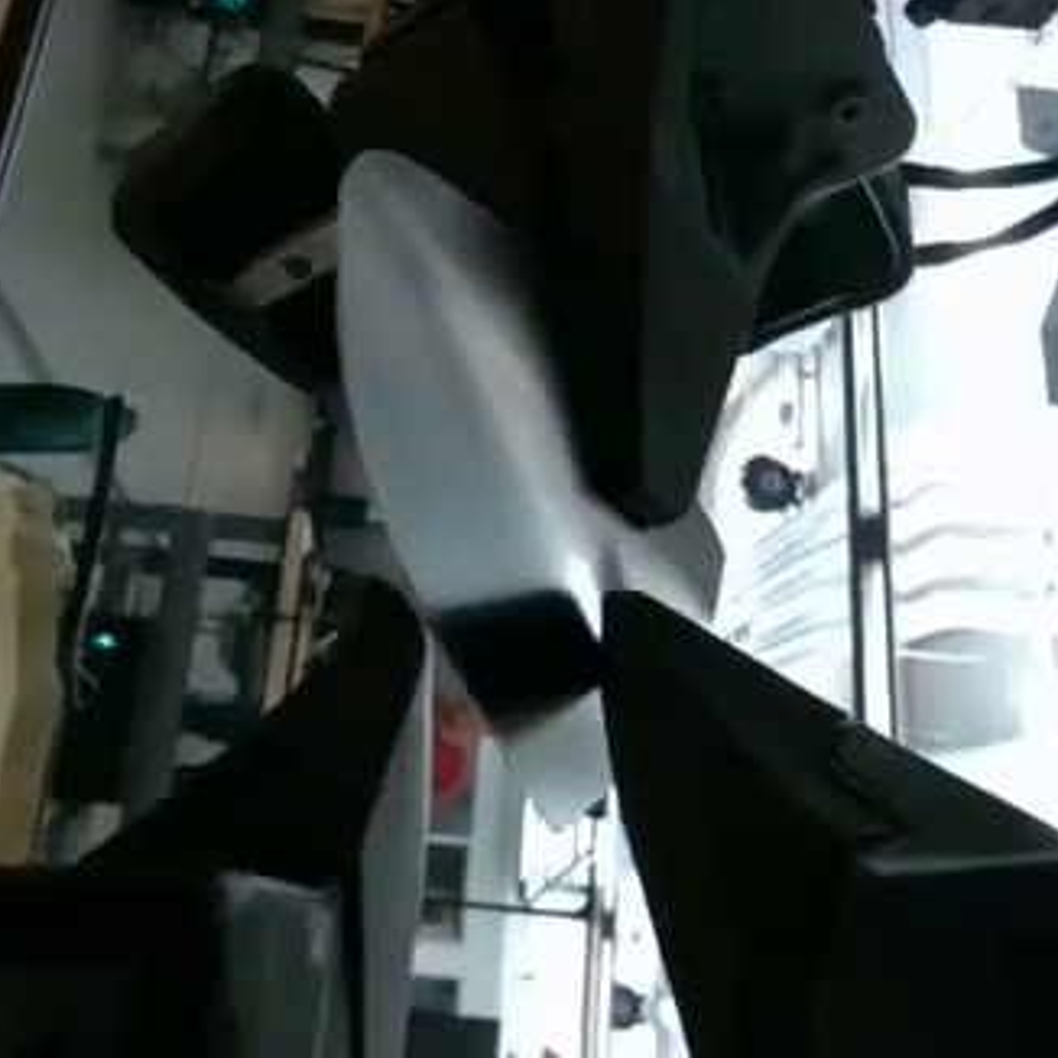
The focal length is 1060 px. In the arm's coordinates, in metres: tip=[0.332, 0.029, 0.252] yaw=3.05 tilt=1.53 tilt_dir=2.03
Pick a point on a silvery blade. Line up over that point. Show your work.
Silvery blade: pixel (459, 475)
Spot straight below the gripper: (537, 645)
Gap right in the image ≈ 0.017 m, ignoring height (the point only appears left of the landing spot because of the viewpoint)
Gap up in the image ≈ 0.003 m
Image right, in the arm's axes = (cos(yaw), sin(yaw)) = (cos(3.05), sin(3.05)) = (-0.996, 0.091)
Image up, in the arm's axes = (-sin(yaw), cos(yaw)) = (-0.091, -0.996)
Move = gap right × image right + gap up × image up = 0.017 × (-0.996, 0.091) + 0.003 × (-0.091, -0.996) = (-0.017, -0.001) m
Goal = tip + move = (0.332, 0.029) + (-0.017, -0.001) = (0.315, 0.028) m
Length of the move = √((-0.017)² + (-0.001)²) = 0.017 m
Already lined up (within 0.02 m)? 0.017 < 0.02, so yes
